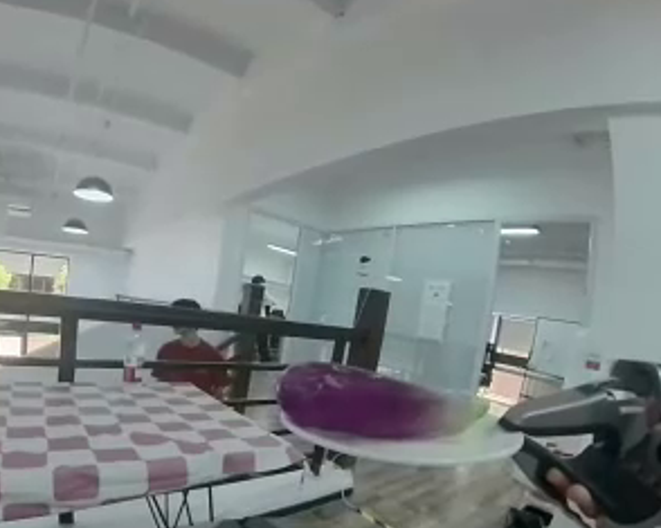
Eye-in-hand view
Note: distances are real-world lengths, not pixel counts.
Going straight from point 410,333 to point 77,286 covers 5.73 meters.
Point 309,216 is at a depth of 5.21 meters.
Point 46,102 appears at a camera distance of 3.63 meters.
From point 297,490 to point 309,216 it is 4.09 meters.
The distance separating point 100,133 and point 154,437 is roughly 5.55 meters.
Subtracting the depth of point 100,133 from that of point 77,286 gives 0.69 meters.
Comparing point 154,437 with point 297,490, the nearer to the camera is point 154,437.
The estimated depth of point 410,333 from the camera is 4.22 meters.
